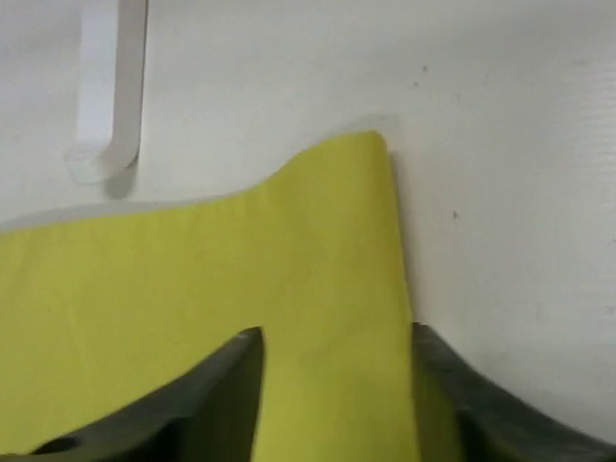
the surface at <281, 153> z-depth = 10.4 in.
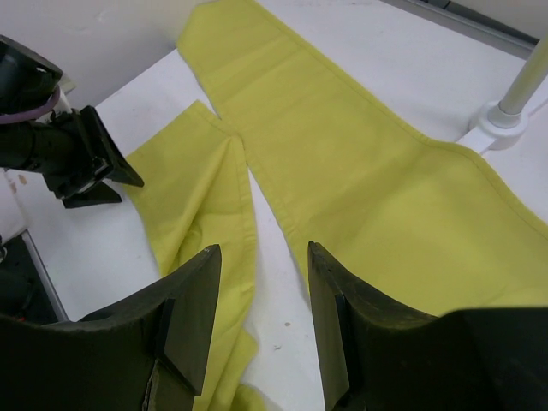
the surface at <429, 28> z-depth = 21.1 in.
